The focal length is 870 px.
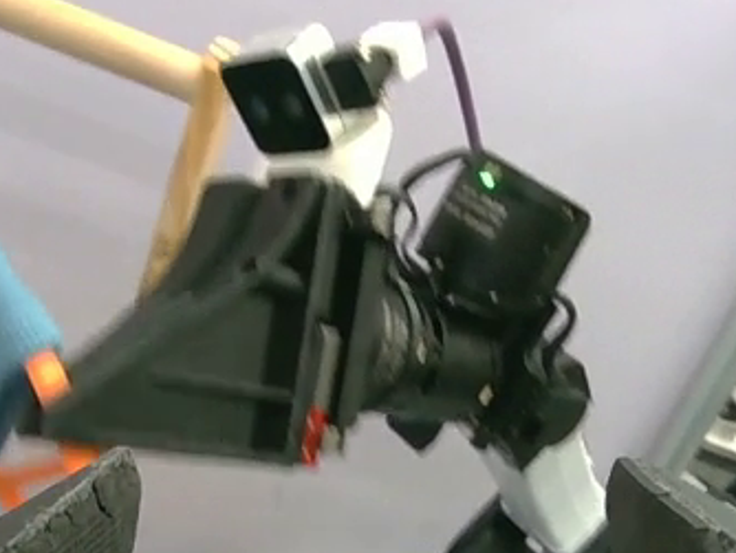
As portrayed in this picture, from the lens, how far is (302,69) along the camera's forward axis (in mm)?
319

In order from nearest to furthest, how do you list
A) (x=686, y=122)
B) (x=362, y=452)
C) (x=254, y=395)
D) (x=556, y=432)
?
(x=254, y=395) < (x=556, y=432) < (x=686, y=122) < (x=362, y=452)

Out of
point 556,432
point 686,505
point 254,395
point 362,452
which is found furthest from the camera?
point 362,452

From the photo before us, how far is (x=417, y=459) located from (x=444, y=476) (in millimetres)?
33

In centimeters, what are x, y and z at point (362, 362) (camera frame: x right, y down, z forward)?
(-0.2, 3.1, 30.5)

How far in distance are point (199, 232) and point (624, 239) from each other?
49.9 cm

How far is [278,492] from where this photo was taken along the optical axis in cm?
84.4

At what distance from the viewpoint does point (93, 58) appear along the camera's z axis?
535 millimetres

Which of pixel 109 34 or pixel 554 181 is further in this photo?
pixel 554 181

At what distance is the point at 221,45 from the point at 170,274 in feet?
0.85

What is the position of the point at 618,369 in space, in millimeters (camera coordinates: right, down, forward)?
(225, 83, 767)

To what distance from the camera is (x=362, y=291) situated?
305 mm

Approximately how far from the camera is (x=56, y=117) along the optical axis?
75.2 centimetres

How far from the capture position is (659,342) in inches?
29.67

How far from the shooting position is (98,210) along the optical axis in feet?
2.54

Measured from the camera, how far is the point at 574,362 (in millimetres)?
417

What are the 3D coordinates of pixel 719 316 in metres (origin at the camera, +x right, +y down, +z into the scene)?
(0.306, 0.035, 0.741)

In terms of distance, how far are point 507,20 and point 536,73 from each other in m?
0.05

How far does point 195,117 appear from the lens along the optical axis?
0.53m

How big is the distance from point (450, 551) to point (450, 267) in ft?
1.10

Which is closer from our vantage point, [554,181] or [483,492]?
[554,181]

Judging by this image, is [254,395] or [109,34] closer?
[254,395]

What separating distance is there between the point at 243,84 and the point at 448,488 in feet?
1.89
